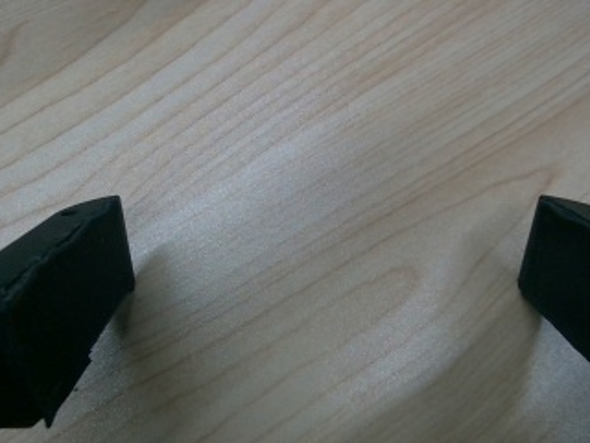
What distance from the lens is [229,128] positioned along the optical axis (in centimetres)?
11.2

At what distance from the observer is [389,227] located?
10.1 centimetres

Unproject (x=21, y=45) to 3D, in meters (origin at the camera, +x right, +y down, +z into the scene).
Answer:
(-0.084, -0.054, 0.122)

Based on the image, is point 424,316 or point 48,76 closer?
point 424,316

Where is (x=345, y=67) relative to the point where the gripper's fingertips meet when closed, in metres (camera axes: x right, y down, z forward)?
(0.004, -0.048, 0.009)

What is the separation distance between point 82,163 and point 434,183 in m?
0.09

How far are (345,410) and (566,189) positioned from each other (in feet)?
0.27

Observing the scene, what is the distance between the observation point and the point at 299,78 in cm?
11.8

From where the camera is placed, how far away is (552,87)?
0.12 m

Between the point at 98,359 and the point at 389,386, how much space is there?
0.07 metres

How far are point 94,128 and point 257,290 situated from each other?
65 millimetres

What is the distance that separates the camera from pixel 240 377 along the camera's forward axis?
8.8cm

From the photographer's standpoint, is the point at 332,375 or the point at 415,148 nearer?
the point at 332,375

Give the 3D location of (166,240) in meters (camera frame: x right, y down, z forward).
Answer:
(-0.032, 0.005, 0.099)

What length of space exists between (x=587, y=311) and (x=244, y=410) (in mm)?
69

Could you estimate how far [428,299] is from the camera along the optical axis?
0.09m

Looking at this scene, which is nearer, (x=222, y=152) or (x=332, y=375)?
(x=332, y=375)

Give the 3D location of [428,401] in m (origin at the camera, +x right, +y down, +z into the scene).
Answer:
(0.029, 0.039, 0.086)

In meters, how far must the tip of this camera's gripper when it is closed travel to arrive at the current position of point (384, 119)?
0.03

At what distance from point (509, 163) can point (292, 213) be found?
0.200 feet

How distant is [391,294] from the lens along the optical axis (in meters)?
0.10

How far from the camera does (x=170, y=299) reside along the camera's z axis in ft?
0.31

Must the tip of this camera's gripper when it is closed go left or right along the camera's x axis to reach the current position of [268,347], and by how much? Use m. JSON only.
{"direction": "left", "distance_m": 0.017}

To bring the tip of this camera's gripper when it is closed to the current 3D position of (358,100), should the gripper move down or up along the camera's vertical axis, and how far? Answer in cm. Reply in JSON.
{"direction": "up", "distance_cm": 3.7}

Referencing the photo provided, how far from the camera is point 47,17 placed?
0.13 meters
